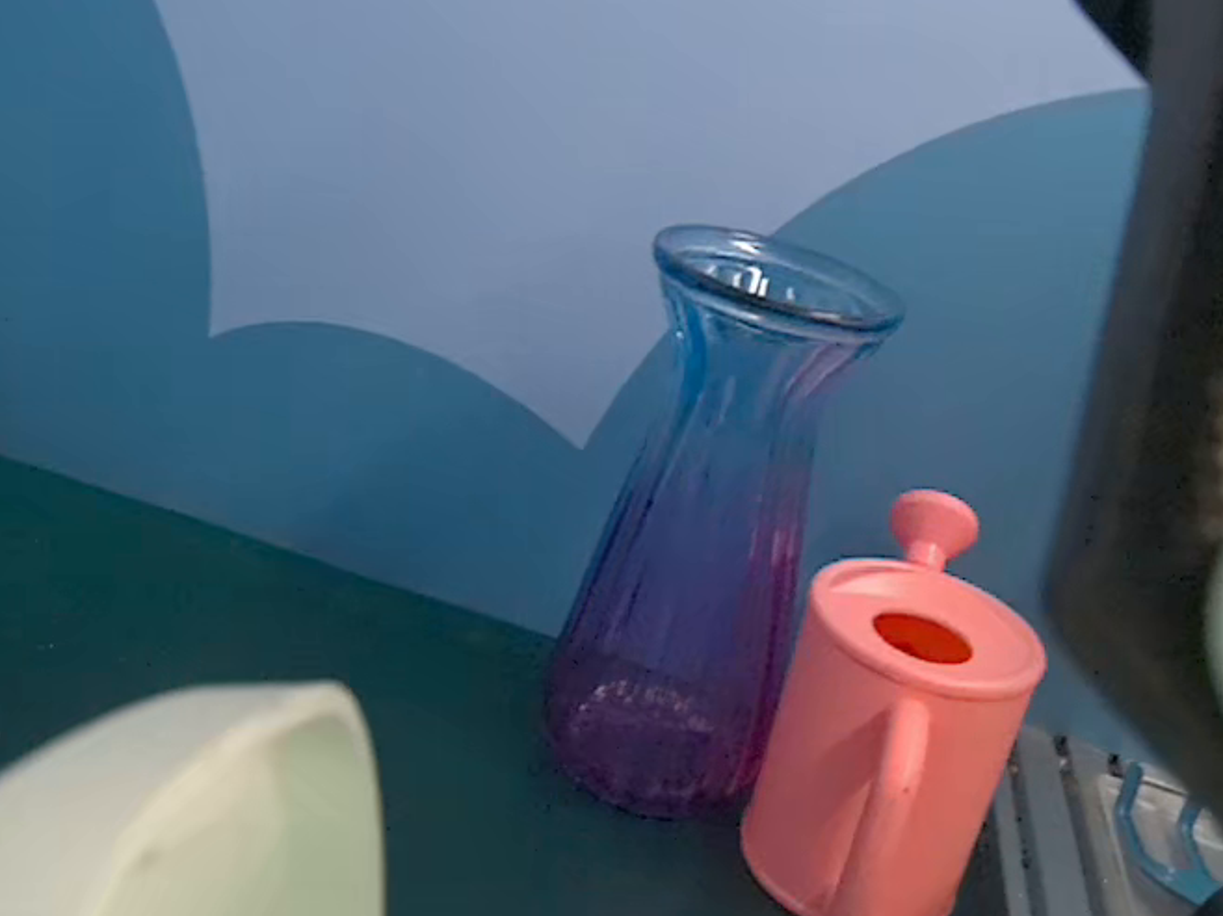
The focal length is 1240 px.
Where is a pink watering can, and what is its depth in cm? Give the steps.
Pixel: (913, 677)
Edges: (789, 677), (1008, 760)
Apparent span = √((1008 - 789)² + (760 - 677)²) = 234 px
Physical span ≈ 8.9 cm
Distance = focal length × physical span / apparent span = 1240 × 8.9 / 234 = 47.2 cm
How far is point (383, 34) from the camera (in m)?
0.602
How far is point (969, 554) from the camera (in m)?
0.668
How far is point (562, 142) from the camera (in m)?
0.611
